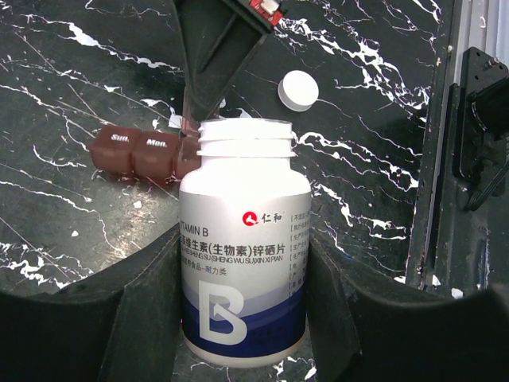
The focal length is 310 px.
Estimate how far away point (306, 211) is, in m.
0.111
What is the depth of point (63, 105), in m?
0.247
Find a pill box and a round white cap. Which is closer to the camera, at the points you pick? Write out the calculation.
Pill box: pixel (131, 155), depth ≈ 22.6 cm
Round white cap: pixel (298, 89), depth ≈ 30.4 cm
Comparison: 22.6 < 30.4
Closer to the camera: pill box
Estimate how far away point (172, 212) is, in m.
0.252
